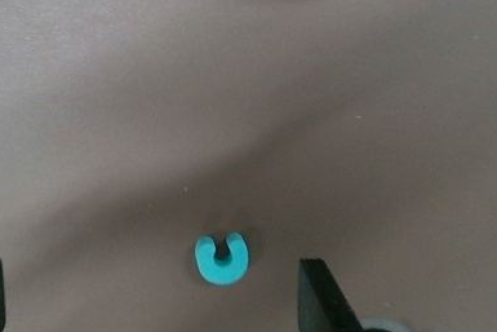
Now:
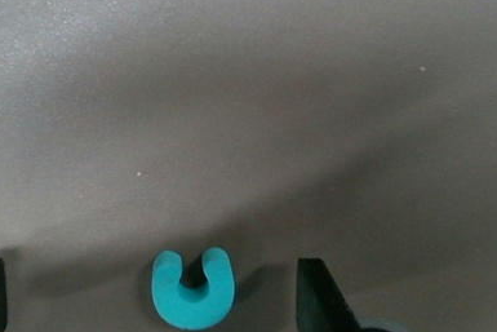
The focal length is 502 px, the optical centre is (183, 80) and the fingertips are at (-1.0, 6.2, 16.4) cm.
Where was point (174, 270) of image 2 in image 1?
[211, 248]
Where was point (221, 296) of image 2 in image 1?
[240, 263]
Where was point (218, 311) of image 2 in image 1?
[238, 272]
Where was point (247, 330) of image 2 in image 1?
[258, 283]
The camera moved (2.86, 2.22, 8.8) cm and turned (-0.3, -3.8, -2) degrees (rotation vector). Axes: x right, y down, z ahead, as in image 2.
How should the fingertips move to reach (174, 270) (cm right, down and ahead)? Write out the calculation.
In image 1: (211, 248)
Lens distortion: small
Without the rotation = (211, 248) rotated by (0.3, 3.8, 2) degrees = (239, 247)
Parallax in x = 239 - 174 = 65 px
Pixels from centre = 239 - 183 = 56 px
Depth = (focal length · move right - pixels from centre · move ahead) / parallax = (502 · 2.86 - 56 · 8.8) / 65 = (1435.72 - 492.8) / 65 = 942.92 / 65 = 14.5 cm
Right of the camera = (x - centre x) · depth / focal length = (174 - 183) · 14.5 / 502 = -0.3 cm
Down from the camera = (y - centre y) · depth / focal length = (270 - 80) · 14.5 / 502 = 5.5 cm
From the fingertips = (right, down, depth) - fingertips = (-0.3, 5.5, 14.5) - (-1.0, 6.2, 16.4) = (0.7, -0.7, -1.9) cm
Would the fingertips close on that exact spot? yes
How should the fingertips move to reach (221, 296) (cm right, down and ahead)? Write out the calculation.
In image 1: (240, 263)
Lens distortion: small
Without the rotation = (240, 263) rotated by (0.3, 3.8, 2) degrees = (267, 264)
Parallax in x = 267 - 221 = 46 px
Pixels from centre = 267 - 183 = 84 px
Depth = (focal length · move right - pixels from centre · move ahead) / parallax = (502 · 2.86 - 84 · 8.8) / 46 = (1435.72 - 739.2) / 46 = 696.52 / 46 = 15.1 cm
Right of the camera = (x - centre x) · depth / focal length = (221 - 183) · 15.1 / 502 = 1.1 cm
Down from the camera = (y - centre y) · depth / focal length = (296 - 80) · 15.1 / 502 = 6.5 cm
From the fingertips = (right, down, depth) - fingertips = (1.1, 6.5, 15.1) - (-1.0, 6.2, 16.4) = (2.1, 0.3, -1.3) cm
Would the fingertips close on that exact spot? maybe
